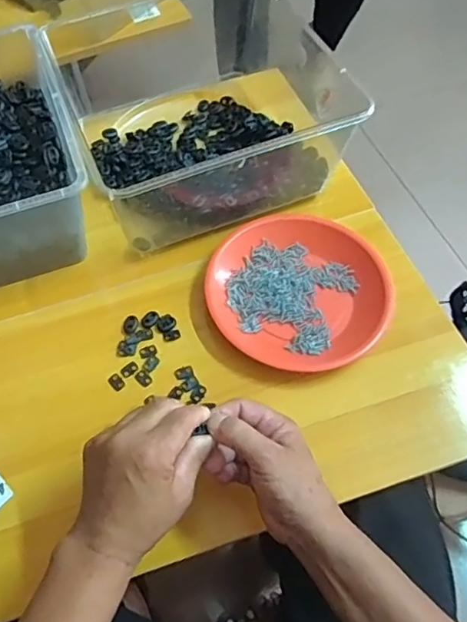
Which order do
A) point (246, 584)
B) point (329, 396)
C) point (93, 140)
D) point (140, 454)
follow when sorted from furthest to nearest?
point (246, 584)
point (93, 140)
point (329, 396)
point (140, 454)

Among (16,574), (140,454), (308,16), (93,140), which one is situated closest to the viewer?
(140,454)

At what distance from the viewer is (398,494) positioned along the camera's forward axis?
0.55 metres

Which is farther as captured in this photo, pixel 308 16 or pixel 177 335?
pixel 308 16

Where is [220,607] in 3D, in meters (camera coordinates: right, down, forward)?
(-0.027, 0.499, 0.922)

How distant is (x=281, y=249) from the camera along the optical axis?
655 mm

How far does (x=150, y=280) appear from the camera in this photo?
24.51 inches

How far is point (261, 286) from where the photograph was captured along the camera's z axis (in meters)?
0.62

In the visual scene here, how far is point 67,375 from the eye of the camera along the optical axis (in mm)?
560

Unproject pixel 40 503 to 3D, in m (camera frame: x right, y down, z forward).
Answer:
(-0.185, 0.183, 0.497)

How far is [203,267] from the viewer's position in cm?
63.2

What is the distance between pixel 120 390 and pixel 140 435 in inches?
6.70

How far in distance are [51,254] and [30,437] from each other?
0.21 metres

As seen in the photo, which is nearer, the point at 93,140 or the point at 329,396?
the point at 329,396

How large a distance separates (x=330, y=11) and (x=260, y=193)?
30.18 inches

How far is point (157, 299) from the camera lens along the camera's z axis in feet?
2.00

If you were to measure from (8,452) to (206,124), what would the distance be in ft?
1.66

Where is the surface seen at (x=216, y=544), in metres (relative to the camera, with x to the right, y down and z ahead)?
(-0.018, 0.216, 0.508)

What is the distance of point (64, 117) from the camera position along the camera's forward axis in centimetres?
55.8

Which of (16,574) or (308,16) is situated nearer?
(16,574)

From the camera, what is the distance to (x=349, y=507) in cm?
51.3

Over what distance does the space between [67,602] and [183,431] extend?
138 mm

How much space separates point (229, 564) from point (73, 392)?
551 millimetres
